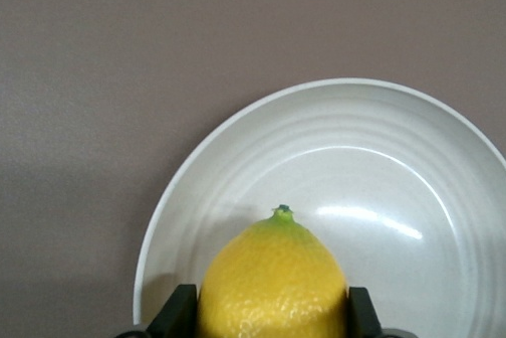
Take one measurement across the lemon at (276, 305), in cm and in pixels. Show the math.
True size ≈ 5.4 cm
Opposite edges: (199, 305), (345, 305)
Apparent size = 345 − 199 = 146 px
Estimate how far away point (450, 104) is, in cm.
21.7
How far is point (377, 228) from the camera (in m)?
0.20
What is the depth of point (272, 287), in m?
0.14
